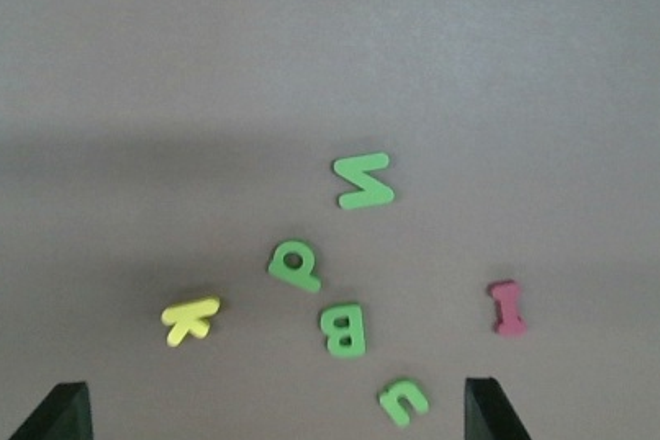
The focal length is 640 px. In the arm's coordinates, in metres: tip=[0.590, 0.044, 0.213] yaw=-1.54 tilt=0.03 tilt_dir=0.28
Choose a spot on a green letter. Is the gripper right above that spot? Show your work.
Green letter: at (341, 321)
Spot straight below the gripper: (302, 228)
Offset right in the image ≈ 0.023 m
Offset up in the image ≈ -0.056 m
Image right, in the arm's axes = (cos(yaw), sin(yaw)) = (cos(-1.54), sin(-1.54)) = (0.031, -1.000)
Image up, in the arm's axes = (-sin(yaw), cos(yaw)) = (1.000, 0.031)
Move = offset right · image right + offset up · image up = 0.023 · (0.031, -1.000) + (-0.056) · (1.000, 0.031) = (-0.055, -0.025) m
Goal = tip + move = (0.590, 0.044) + (-0.055, -0.025) = (0.535, 0.019) m
Length of the move = √((-0.055)² + (-0.025)²) = 0.060 m
Lined up (within 0.02 m)? 0.060 ≥ 0.02, so no
